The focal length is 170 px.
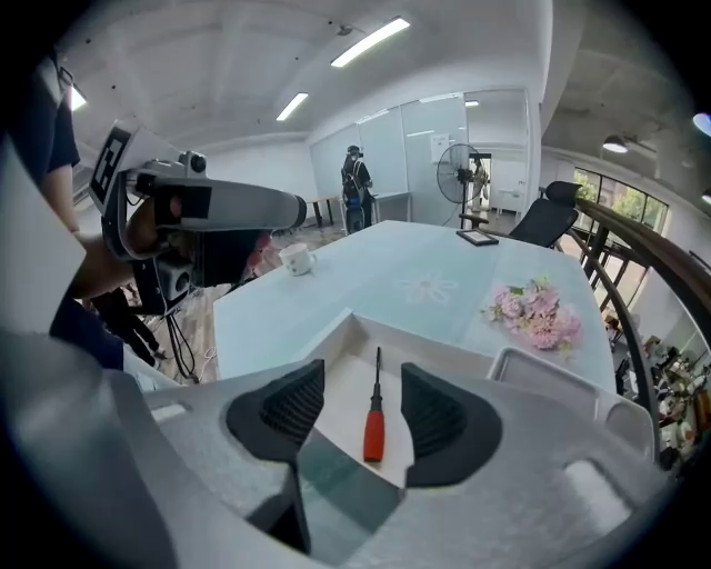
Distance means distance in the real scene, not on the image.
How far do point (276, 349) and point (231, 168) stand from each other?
5090 millimetres

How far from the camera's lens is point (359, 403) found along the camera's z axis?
0.676ft

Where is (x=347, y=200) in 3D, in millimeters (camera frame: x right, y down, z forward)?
(-180, -1085, 2151)

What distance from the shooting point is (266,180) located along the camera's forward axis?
3.768m

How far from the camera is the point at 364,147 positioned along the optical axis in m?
2.964

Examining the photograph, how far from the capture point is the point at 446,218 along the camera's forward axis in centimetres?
252.7

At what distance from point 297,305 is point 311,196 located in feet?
16.834

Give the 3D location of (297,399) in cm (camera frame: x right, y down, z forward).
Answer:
(-3.3, 6.2, 7.4)

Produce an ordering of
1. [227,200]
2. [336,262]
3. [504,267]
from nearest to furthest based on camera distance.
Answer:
1. [227,200]
2. [504,267]
3. [336,262]

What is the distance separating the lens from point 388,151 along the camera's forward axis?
268.5 centimetres

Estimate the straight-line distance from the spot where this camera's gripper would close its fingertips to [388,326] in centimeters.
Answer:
15.7

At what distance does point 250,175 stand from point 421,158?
406.5 centimetres

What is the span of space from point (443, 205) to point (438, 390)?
302.6 cm

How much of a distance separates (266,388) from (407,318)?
30.9cm

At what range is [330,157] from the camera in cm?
373.7

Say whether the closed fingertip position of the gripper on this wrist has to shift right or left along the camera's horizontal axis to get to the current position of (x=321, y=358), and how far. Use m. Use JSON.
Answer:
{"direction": "left", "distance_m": 0.054}

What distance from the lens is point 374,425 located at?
164 millimetres

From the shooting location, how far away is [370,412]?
17.7cm

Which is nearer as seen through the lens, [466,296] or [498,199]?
[466,296]

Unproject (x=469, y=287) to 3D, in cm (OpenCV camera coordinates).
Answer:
(27.2, 1.6, 38.0)

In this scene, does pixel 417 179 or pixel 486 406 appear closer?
pixel 486 406

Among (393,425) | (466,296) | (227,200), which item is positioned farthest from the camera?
(466,296)

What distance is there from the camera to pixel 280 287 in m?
0.528

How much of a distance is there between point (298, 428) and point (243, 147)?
5476mm

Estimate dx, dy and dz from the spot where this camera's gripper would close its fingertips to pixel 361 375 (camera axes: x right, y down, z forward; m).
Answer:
(0.009, 0.095, 0.138)

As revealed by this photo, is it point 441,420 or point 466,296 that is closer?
point 441,420

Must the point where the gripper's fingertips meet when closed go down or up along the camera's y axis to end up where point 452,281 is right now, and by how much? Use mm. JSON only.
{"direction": "up", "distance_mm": 50}
